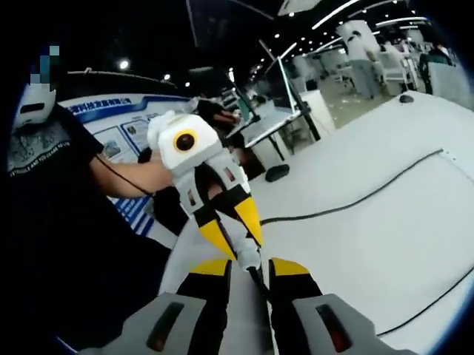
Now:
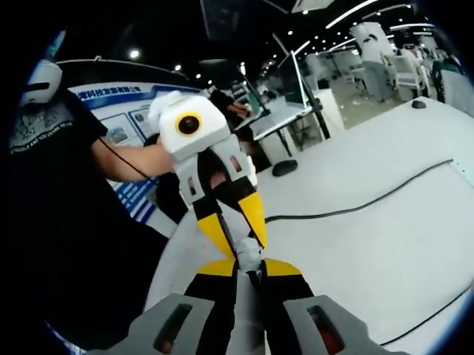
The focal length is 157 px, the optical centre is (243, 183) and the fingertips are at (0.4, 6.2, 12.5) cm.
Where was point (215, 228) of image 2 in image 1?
[215, 233]
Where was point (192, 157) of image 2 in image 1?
[189, 171]
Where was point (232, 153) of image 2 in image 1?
[225, 165]
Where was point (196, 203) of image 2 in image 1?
[196, 212]
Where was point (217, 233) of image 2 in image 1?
[218, 237]
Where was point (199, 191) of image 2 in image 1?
[198, 202]
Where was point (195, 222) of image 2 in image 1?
[197, 229]
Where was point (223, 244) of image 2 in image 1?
[224, 247]
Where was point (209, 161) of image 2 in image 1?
[206, 174]
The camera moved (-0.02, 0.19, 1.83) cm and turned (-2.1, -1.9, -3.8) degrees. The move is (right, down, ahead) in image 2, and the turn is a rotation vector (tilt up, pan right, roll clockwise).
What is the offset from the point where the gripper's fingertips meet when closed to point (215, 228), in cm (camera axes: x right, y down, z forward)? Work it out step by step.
Match in image 1: (215, 233)
Lens distortion: small
Without the rotation = (215, 233) rotated by (2.1, 1.9, 3.8) degrees = (218, 225)
Parallax in x = 218 − 215 = 3 px, too small to triangulate
Depth ≈ 14.9 cm
Right of the camera ≈ -2.8 cm
Down from the camera ≈ 4.4 cm
Offset = (right, down, depth) − fingertips = (-2.8, 4.4, 14.9) − (0.4, 6.2, 12.5) = (-3.2, -1.8, 2.4) cm
Between the fingers? no
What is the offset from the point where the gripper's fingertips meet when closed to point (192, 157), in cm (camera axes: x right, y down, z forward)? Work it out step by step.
Match in image 1: (189, 171)
Lens distortion: small
Without the rotation = (189, 171) rotated by (2.1, 1.9, 3.8) degrees = (196, 162)
Parallax in y = 162 − 157 = 5 px, too small to triangulate
Depth ≈ 18.0 cm
Right of the camera ≈ -6.2 cm
Down from the camera ≈ -3.2 cm
Offset = (right, down, depth) − fingertips = (-6.2, -3.2, 18.0) − (0.4, 6.2, 12.5) = (-6.6, -9.4, 5.5) cm
Between the fingers? no
